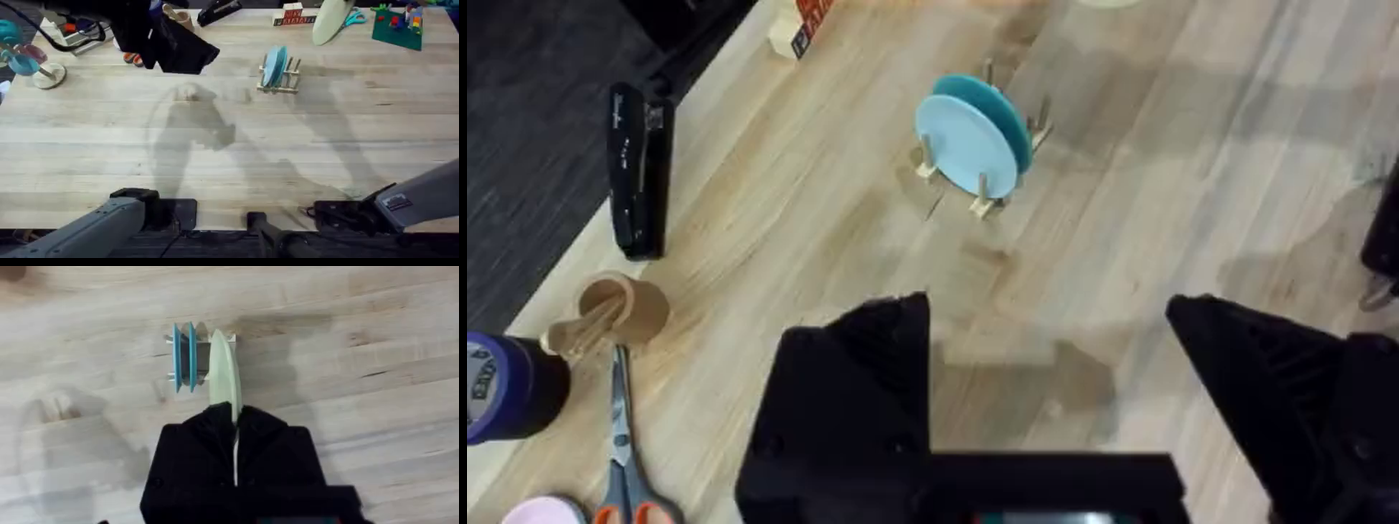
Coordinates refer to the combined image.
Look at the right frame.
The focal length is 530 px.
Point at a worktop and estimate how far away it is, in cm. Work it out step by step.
Position in the image: (1166, 219)
Opposite edges: (562, 262), (1357, 262)
Apparent span = 1357 − 562 = 795 px
True span ≈ 78.6 cm
Depth = focal length × true span ÷ apparent span = 530 × 78.6 ÷ 795 = 52.4 cm
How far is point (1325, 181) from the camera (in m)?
0.521
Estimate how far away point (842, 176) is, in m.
0.557
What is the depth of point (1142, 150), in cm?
54.3
